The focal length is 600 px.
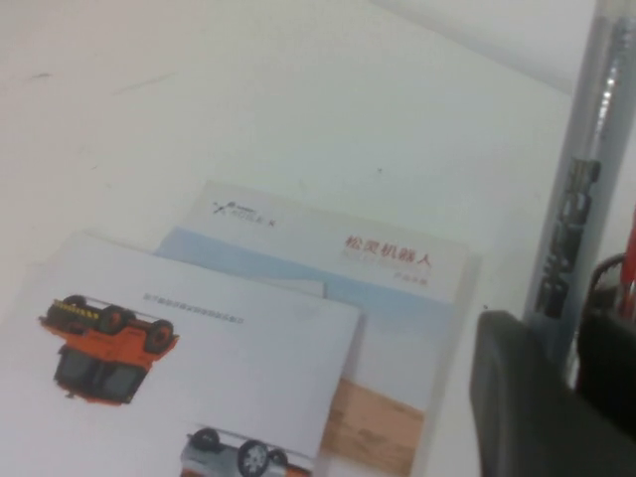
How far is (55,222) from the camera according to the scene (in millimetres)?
475

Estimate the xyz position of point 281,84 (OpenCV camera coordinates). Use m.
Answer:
(-0.029, -0.166, 0.622)

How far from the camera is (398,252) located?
465 mm

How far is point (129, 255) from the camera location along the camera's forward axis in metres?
0.447

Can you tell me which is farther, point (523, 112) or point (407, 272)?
point (523, 112)

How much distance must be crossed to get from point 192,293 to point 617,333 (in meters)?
0.349

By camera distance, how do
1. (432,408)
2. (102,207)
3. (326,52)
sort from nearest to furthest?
(432,408) < (102,207) < (326,52)

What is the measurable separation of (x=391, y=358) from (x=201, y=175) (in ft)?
0.765

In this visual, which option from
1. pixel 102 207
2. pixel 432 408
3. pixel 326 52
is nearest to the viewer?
pixel 432 408

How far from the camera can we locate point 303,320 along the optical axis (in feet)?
1.345

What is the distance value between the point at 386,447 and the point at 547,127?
36.5 centimetres

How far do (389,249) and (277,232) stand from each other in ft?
0.291

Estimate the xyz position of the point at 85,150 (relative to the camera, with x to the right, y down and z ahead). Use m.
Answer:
(-0.199, -0.084, 0.537)

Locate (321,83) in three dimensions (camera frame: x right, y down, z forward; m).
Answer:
(0.012, -0.168, 0.625)

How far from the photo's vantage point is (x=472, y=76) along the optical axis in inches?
25.11

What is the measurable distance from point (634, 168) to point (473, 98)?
0.164 meters

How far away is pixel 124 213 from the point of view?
483 mm

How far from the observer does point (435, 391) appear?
381 mm

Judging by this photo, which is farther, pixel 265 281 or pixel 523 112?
pixel 523 112

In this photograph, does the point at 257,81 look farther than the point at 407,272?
Yes

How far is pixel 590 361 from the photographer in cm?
11.0

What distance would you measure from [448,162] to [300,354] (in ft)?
0.806

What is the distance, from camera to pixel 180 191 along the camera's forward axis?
50.4 centimetres
